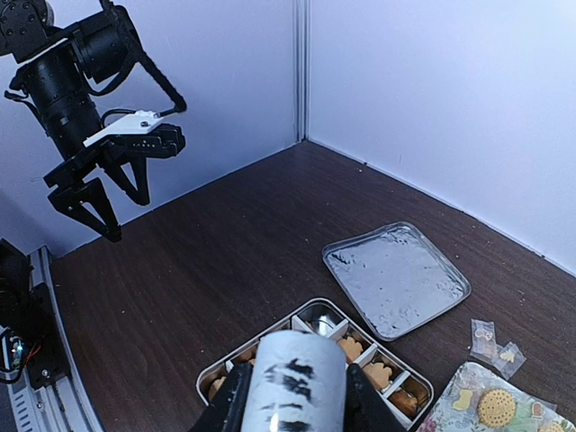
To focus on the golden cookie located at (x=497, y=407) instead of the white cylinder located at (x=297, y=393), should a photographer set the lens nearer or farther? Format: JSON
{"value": "farther"}

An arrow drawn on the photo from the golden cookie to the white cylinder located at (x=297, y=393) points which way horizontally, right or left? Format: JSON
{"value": "left"}

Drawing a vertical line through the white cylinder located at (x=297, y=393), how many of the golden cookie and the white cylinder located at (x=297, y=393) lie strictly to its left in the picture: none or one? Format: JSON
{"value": "none"}

